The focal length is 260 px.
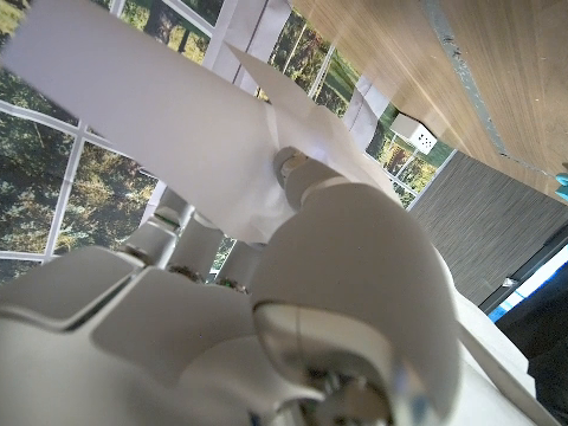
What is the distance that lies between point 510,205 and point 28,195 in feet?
6.98

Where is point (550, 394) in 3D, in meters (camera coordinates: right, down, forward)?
(0.973, 0.619, 1.030)

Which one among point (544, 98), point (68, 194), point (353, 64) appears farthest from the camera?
point (353, 64)

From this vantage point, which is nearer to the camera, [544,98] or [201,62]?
[544,98]

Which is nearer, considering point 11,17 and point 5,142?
point 11,17

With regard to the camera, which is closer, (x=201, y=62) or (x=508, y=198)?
(x=201, y=62)

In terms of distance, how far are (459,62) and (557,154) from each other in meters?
0.21

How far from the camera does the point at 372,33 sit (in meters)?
0.35

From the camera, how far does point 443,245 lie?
1.84m

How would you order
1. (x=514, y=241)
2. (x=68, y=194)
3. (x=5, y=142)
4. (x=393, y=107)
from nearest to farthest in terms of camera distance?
(x=5, y=142), (x=68, y=194), (x=393, y=107), (x=514, y=241)

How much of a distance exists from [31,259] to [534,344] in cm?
187.0

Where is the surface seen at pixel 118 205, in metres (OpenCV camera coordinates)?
(-0.275, -0.012, 0.417)

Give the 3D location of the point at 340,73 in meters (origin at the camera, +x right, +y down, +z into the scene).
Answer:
(0.111, -0.259, 0.553)

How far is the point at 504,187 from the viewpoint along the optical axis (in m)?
1.67

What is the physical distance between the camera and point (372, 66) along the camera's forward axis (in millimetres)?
495

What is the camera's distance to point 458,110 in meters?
0.45

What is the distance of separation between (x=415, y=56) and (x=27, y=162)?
51.9 cm

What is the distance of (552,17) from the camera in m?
0.17

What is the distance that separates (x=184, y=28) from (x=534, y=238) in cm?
200.1

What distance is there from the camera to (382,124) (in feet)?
2.43

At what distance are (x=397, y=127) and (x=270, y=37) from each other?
461 mm

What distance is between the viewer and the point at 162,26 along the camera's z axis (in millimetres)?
345

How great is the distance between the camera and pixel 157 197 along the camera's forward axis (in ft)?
1.47
